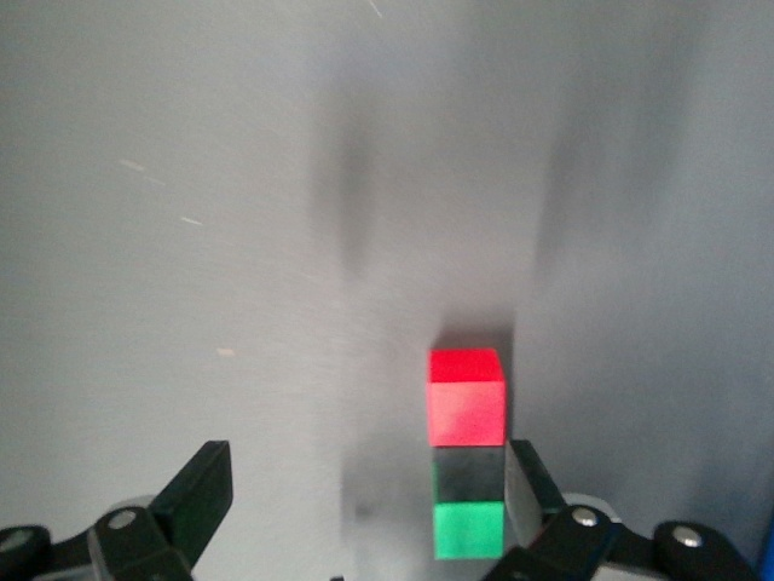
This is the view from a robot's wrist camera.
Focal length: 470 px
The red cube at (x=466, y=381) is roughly 32 mm across.
